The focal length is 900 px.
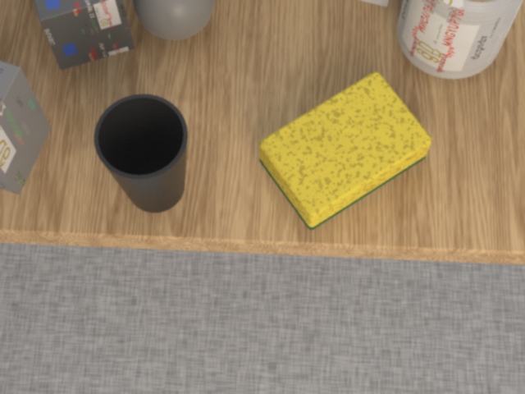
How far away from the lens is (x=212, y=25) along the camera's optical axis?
77.0 centimetres

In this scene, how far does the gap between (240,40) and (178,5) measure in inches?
2.96

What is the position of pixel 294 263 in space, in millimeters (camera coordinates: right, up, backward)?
(49, -104, -1397)

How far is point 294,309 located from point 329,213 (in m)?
0.698

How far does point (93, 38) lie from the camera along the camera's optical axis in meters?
0.728

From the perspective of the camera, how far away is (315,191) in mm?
678

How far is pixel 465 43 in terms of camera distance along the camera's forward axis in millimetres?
692

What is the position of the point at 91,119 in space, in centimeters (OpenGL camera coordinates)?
(-14.0, 6.4, -73.8)

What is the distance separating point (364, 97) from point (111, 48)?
0.707 feet

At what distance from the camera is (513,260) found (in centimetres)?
71.3

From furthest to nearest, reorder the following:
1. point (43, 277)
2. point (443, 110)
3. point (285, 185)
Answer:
point (43, 277) > point (443, 110) > point (285, 185)

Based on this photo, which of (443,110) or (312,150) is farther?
(443,110)

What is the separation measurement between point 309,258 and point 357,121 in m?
0.717

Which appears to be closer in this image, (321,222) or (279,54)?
(321,222)

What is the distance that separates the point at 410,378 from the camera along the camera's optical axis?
1.332 meters

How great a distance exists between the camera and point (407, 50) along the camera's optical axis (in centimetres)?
74.4

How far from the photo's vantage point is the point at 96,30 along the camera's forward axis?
28.31 inches
